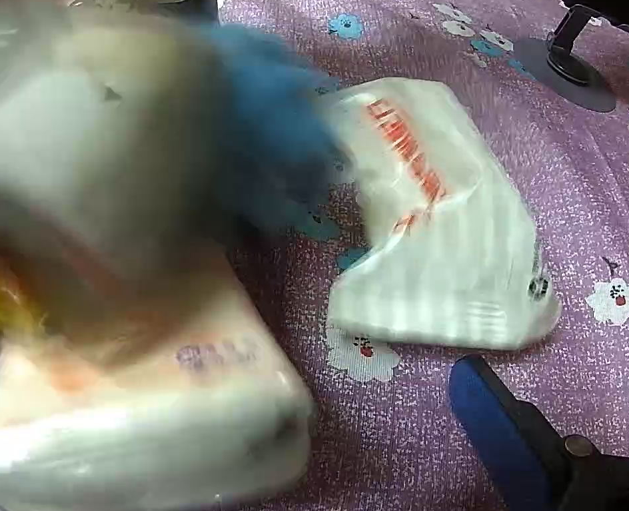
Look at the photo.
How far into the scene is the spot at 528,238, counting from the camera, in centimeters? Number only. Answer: 10.5
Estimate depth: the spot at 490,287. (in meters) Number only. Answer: 0.106
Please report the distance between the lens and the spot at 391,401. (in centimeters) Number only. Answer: 11.2
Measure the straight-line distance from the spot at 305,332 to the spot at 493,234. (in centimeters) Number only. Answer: 6.1
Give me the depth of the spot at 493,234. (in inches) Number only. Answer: 4.1
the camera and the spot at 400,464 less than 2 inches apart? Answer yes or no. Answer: No
